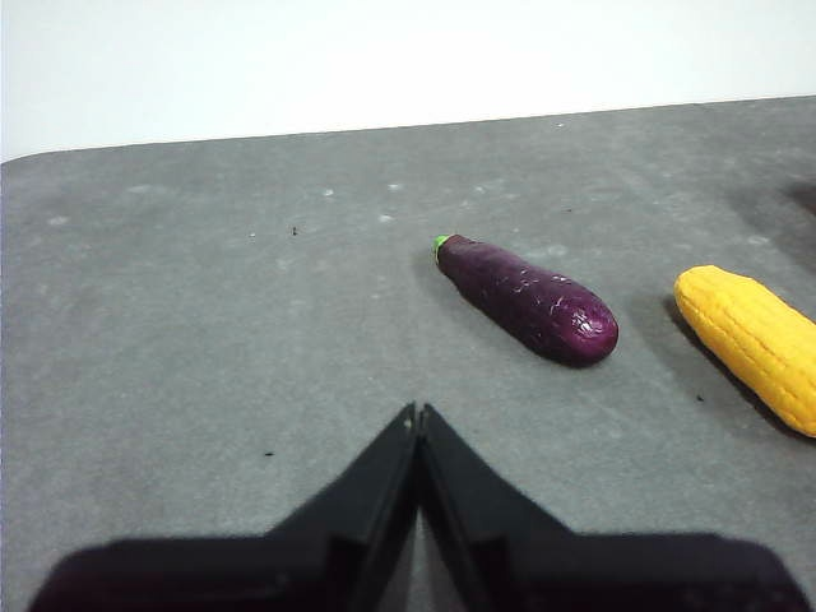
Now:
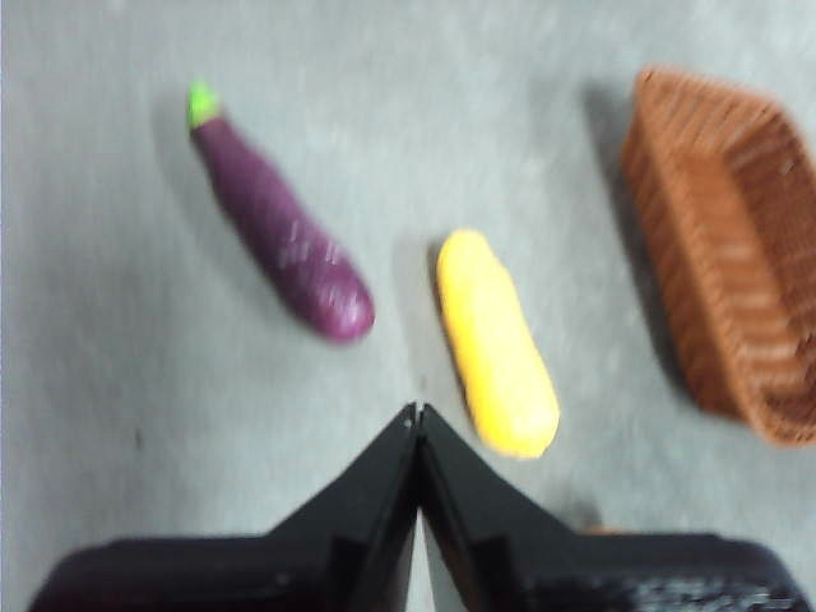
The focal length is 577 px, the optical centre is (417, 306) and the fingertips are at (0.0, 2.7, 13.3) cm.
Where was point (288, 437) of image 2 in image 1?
[560, 443]
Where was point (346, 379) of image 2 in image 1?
[609, 397]
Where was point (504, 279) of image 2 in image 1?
[750, 284]
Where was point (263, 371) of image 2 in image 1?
[523, 397]
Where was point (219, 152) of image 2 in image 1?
[456, 249]
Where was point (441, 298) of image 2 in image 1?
[692, 327]
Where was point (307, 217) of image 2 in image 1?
[533, 267]
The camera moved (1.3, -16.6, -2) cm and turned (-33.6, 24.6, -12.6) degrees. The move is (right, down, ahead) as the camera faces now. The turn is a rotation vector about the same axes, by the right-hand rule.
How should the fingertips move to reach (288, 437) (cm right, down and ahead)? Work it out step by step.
In image 1: (560, 443)
Lens distortion: small
Without the rotation = (560, 443) rotated by (33.6, -24.6, 12.6) degrees = (309, 91)
Disparity in y = 91 - 437 = -346 px
Pixels from centre = 91 - 306 = -215 px
Depth = (focal length * move down - pixels from centre * move ahead) / disparity = (577 * (-16.6) - (-215) * (-2)) / (-346) = (-9578.2 - 430) / (-346) = -10008.2 / (-346) = 28.9 cm
Right of the camera = (x - centre x) * depth / focal length = (288 - 417) * 28.9 / 577 = -6.5 cm
Down from the camera = (y - centre y) * depth / focal length = (437 - 306) * 28.9 / 577 = 6.6 cm
From the fingertips = (right, down, depth) - fingertips = (-6.5, 6.6, 28.9) - (0.0, 2.7, 13.3) = (-6.5, 3.9, 15.6) cm
If I closed now, would that point be between the fingertips? no
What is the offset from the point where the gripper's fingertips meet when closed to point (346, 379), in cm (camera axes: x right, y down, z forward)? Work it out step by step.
In image 1: (609, 397)
Lens distortion: small
Without the rotation = (609, 397) rotated by (33.6, -24.6, 12.6) degrees = (368, 56)
Disparity in y = 56 - 379 = -323 px
Pixels from centre = 56 - 306 = -250 px
Depth = (focal length * move down - pixels from centre * move ahead) / disparity = (577 * (-16.6) - (-250) * (-2)) / (-323) = (-9578.2 - 500) / (-323) = -10078.2 / (-323) = 31.2 cm
Right of the camera = (x - centre x) * depth / focal length = (346 - 417) * 31.2 / 577 = -3.8 cm
Down from the camera = (y - centre y) * depth / focal length = (379 - 306) * 31.2 / 577 = 3.9 cm
From the fingertips = (right, down, depth) - fingertips = (-3.8, 3.9, 31.2) - (0.0, 2.7, 13.3) = (-3.8, 1.2, 17.9) cm
If I closed now, would that point be between the fingertips? no
